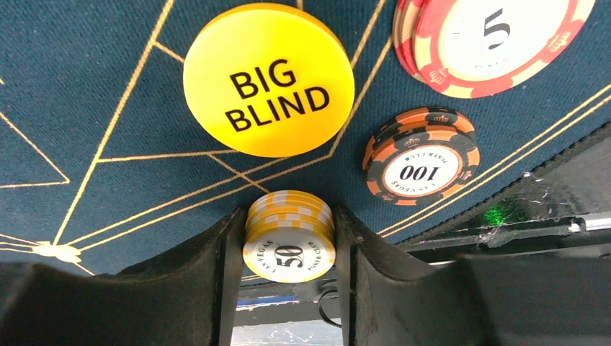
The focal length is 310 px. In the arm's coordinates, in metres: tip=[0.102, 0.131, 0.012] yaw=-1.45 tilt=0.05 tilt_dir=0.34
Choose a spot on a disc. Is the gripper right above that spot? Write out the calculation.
Disc: pixel (486, 42)
Going straight down, the gripper lands at: (289, 213)
Error right in the picture ~ 0.052 m
Error up in the picture ~ 0.088 m
Picture right, in the arm's axes = (cos(yaw), sin(yaw)) = (cos(-1.45), sin(-1.45)) = (0.121, -0.993)
Picture up, in the arm's axes = (-sin(yaw), cos(yaw)) = (0.993, 0.121)
Move = error right * picture right + error up * picture up = 0.052 * (0.121, -0.993) + 0.088 * (0.993, 0.121) = (0.094, -0.041) m
Target = tip + move = (0.102, 0.131) + (0.094, -0.041) = (0.196, 0.090) m
Length of the move = sqrt(0.094**2 + (-0.041)**2) = 0.103 m
Lined up (within 0.02 m)? 0.103 >= 0.02, so no
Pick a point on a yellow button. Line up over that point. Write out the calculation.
Yellow button: pixel (268, 78)
Going straight down, the gripper lands at: (289, 213)
Error right in the picture ~ -0.004 m
Error up in the picture ~ 0.076 m
Picture right, in the arm's axes = (cos(yaw), sin(yaw)) = (cos(-1.45), sin(-1.45)) = (0.121, -0.993)
Picture up, in the arm's axes = (-sin(yaw), cos(yaw)) = (0.993, 0.121)
Move = error right * picture right + error up * picture up = -0.004 * (0.121, -0.993) + 0.076 * (0.993, 0.121) = (0.075, 0.013) m
Target = tip + move = (0.102, 0.131) + (0.075, 0.013) = (0.177, 0.144) m
Length of the move = sqrt(0.075**2 + 0.013**2) = 0.076 m
Lined up before the move (within 0.02 m)? 0.076 >= 0.02, so no
